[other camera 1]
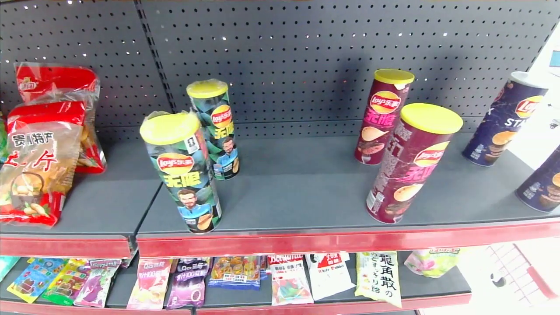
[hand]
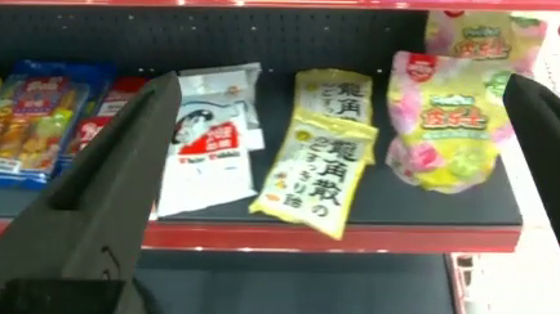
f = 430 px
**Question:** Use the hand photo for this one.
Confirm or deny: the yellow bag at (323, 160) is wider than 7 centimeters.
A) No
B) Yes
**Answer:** B

